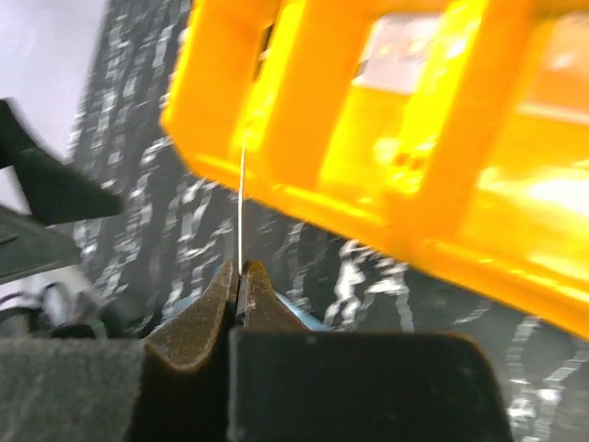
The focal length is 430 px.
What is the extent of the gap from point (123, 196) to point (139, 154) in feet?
0.206

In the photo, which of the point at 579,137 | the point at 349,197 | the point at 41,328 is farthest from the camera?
the point at 41,328

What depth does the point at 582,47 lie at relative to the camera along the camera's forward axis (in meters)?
0.250

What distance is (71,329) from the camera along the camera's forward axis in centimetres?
49.7

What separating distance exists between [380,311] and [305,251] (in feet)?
0.269

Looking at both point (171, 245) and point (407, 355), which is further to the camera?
point (171, 245)

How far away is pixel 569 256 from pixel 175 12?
1.643 feet

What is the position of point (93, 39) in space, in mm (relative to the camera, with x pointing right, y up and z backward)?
(-333, 301, -676)

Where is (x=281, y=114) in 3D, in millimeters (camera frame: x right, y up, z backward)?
(-10, 75, -300)

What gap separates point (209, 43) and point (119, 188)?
11.10 inches

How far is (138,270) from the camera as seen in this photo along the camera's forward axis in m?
0.518

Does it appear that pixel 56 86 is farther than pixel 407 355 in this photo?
Yes

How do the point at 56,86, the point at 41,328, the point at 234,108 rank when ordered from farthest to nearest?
the point at 56,86 → the point at 41,328 → the point at 234,108

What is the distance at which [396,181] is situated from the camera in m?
0.227

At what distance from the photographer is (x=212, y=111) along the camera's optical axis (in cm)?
39.6

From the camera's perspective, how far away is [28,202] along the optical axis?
1.007 feet

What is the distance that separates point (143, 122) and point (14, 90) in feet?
0.844

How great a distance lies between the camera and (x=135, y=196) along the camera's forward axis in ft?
1.773

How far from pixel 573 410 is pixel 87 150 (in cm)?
66.2

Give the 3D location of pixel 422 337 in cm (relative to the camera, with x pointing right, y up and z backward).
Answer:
(1.0, -0.9, -3.4)

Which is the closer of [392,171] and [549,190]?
[392,171]

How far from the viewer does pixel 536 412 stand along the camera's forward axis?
24.6 cm

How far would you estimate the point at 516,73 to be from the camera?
0.876 feet
